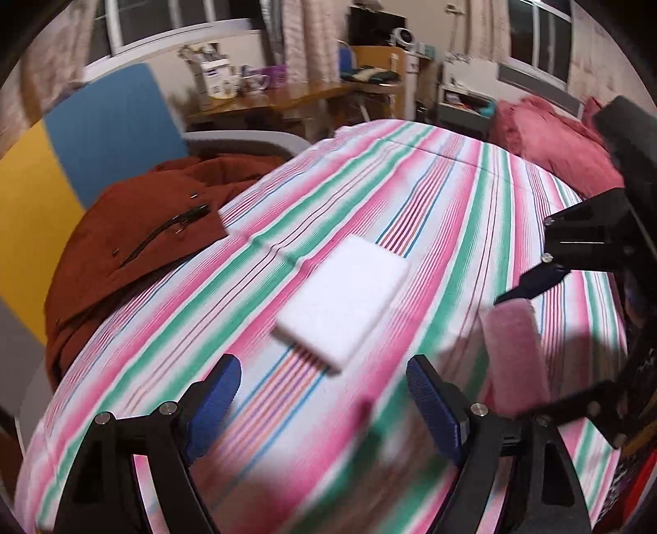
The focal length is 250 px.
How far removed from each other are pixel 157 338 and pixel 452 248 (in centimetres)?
28.5

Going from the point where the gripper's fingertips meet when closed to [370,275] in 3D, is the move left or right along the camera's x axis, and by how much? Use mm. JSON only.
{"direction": "right", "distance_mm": 35}

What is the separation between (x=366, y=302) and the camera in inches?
6.67

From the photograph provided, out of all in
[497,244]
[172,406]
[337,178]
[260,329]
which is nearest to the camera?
[172,406]

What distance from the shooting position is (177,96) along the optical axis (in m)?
0.708

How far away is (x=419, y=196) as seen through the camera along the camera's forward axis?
27.1 cm

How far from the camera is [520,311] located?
11.3 cm

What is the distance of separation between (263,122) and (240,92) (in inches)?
16.93

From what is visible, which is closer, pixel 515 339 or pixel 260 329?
pixel 515 339

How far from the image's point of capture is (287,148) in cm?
45.2

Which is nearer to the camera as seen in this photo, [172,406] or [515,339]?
[172,406]

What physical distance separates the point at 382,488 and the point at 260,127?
0.883 meters

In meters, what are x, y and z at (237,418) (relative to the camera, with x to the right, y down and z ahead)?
(-0.056, 0.086, 0.144)

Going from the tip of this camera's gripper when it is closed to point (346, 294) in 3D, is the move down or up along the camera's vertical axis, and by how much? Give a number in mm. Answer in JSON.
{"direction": "up", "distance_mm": 30}

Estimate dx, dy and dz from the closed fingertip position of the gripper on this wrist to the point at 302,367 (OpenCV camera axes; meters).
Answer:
(-0.014, 0.020, 0.035)

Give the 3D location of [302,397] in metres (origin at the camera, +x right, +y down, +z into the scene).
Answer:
(-0.013, 0.071, 0.152)

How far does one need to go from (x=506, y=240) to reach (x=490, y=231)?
22 millimetres

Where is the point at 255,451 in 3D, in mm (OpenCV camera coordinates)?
(-42, 103, 130)

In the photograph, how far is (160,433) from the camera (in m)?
0.056

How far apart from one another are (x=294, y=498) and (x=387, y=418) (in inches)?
3.05

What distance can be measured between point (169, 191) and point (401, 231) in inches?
10.24

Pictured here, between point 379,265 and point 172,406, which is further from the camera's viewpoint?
point 379,265

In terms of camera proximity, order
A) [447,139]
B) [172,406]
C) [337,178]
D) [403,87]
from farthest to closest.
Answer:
[403,87], [447,139], [337,178], [172,406]

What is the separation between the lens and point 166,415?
6.5 centimetres

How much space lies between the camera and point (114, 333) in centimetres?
18.6

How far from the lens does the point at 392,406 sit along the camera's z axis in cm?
14.4

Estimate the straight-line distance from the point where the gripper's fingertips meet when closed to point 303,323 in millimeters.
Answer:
38
